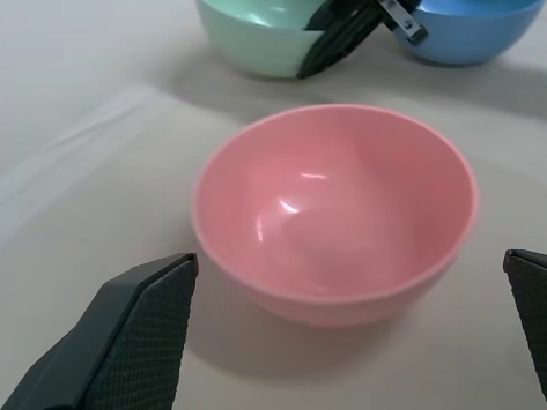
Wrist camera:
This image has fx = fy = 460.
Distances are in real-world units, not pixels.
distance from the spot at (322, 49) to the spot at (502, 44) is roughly 0.14 m
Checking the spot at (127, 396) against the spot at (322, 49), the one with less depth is the spot at (127, 396).
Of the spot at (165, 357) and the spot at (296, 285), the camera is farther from the spot at (296, 285).
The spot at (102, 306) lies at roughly 0.07 m from the camera.
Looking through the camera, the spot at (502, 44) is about 0.34 m away.
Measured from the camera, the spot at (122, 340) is 0.07 m away.
